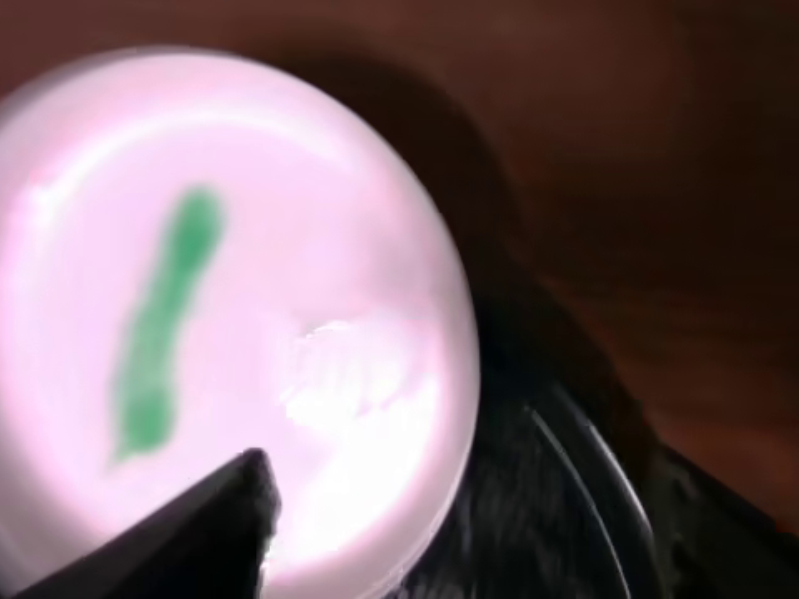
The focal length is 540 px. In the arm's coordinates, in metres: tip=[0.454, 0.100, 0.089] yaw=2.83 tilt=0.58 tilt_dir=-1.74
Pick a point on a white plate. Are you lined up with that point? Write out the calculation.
White plate: pixel (187, 230)
Going straight down, the gripper lands at: (474, 440)
Offset right in the image ~ -0.095 m
Offset up in the image ~ 0.068 m
Image right, in the arm's axes = (cos(yaw), sin(yaw)) = (cos(2.83), sin(2.83)) = (-0.952, 0.307)
Image up, in the arm's axes = (-sin(yaw), cos(yaw)) = (-0.307, -0.952)
Move = offset right * image right + offset up * image up = -0.095 * (-0.952, 0.307) + 0.068 * (-0.307, -0.952) = (0.070, -0.094) m
Target = tip + move = (0.454, 0.100) + (0.070, -0.094) = (0.524, 0.006) m
Distance to move = sqrt(0.070**2 + (-0.094)**2) = 0.117 m
Lined up (within 0.02 m)? 0.117 >= 0.02, so no
